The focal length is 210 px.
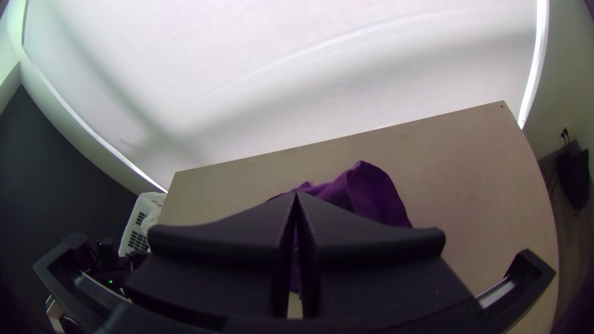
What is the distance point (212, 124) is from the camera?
0.628 metres

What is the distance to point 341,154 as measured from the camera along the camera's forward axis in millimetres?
504

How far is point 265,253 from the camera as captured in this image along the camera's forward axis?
37 millimetres

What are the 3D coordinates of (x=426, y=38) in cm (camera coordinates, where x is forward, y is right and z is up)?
(35.7, 27.7, 22.4)

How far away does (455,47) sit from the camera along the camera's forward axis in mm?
354

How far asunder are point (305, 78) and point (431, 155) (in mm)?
334

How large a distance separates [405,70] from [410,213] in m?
0.316

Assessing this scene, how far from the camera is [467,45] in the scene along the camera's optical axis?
0.339 m

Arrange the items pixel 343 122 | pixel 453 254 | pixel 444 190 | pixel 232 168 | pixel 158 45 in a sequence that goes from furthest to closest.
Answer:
pixel 232 168 → pixel 343 122 → pixel 158 45 → pixel 444 190 → pixel 453 254

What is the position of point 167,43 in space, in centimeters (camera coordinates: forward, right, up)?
(40.6, -31.7, 24.0)

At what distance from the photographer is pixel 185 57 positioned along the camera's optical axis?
0.443 metres

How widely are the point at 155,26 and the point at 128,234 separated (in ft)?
3.525

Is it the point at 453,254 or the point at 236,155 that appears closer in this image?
the point at 453,254

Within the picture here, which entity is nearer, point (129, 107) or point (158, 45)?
point (158, 45)

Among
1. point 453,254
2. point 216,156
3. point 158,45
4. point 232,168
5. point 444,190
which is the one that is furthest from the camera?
point 216,156

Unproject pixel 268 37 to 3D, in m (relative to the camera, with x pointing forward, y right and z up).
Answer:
(0.405, -0.061, 0.219)

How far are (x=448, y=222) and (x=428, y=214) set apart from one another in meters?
0.045

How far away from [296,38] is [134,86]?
0.522 meters

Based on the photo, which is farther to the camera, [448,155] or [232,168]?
[232,168]

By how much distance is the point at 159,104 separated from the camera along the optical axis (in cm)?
57.1

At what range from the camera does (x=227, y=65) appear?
18.27 inches

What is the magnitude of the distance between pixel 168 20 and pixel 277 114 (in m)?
0.381

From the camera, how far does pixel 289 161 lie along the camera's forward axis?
56.6 centimetres
